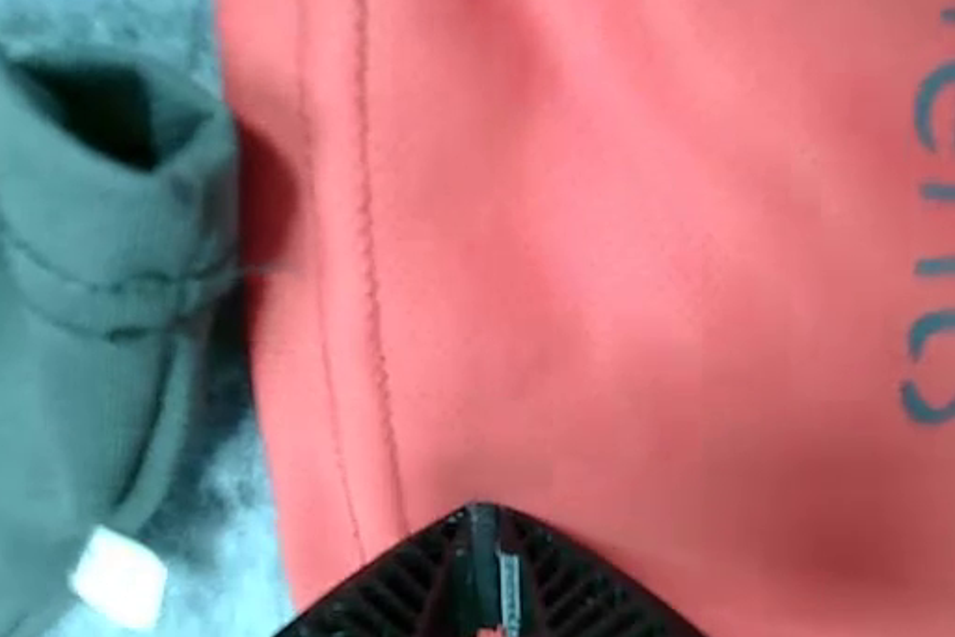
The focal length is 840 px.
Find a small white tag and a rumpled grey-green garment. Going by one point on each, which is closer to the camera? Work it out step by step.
Small white tag: pixel (116, 578), depth ≈ 11.7 cm
Rumpled grey-green garment: pixel (69, 326), depth ≈ 8.3 cm
Compare the depths: 8.3 < 11.7
Closer to the camera: rumpled grey-green garment
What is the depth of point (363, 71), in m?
0.10
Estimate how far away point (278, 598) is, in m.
0.13
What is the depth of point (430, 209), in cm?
10.6
